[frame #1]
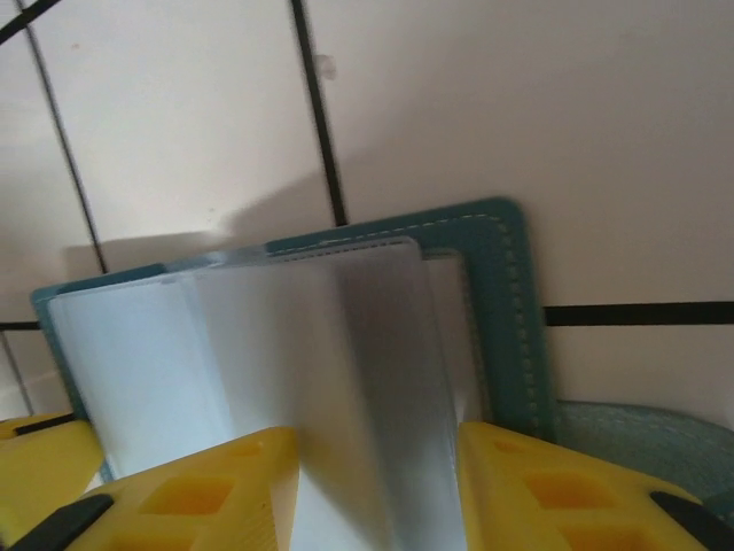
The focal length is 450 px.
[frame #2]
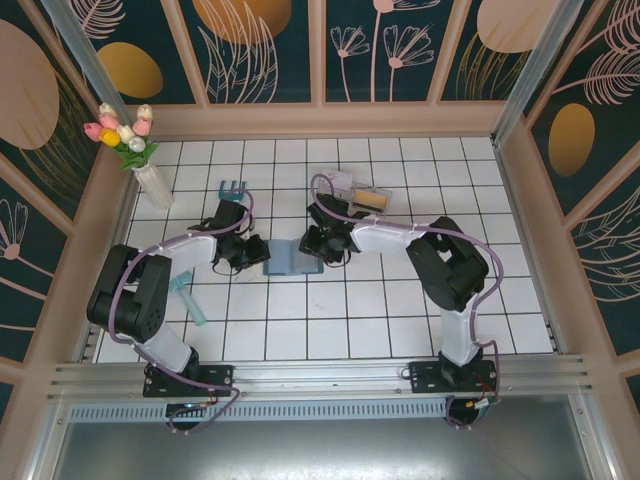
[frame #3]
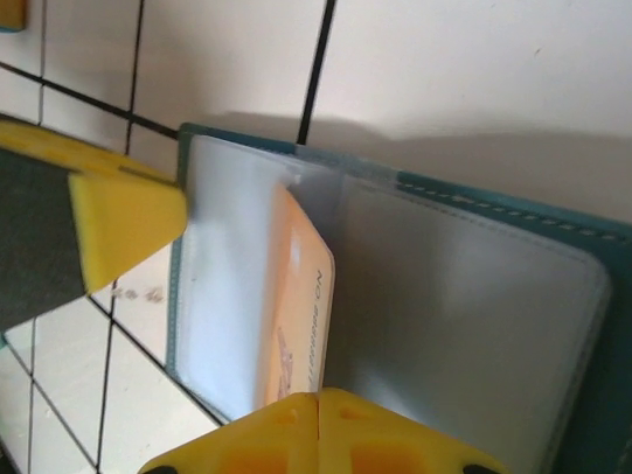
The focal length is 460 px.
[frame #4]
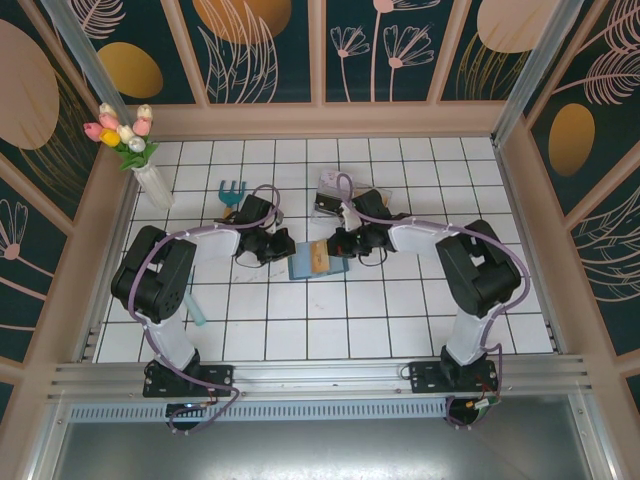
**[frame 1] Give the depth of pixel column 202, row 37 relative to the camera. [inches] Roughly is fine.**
About 4 inches.

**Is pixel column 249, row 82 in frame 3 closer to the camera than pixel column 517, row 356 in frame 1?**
No.

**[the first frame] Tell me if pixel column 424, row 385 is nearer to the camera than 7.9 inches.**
Yes.

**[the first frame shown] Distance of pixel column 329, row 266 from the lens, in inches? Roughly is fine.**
About 3 inches.

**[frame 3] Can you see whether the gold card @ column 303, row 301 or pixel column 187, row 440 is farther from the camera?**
Pixel column 187, row 440.

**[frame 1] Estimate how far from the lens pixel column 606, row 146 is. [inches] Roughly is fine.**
About 3 inches.

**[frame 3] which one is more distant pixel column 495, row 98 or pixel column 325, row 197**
Pixel column 325, row 197.

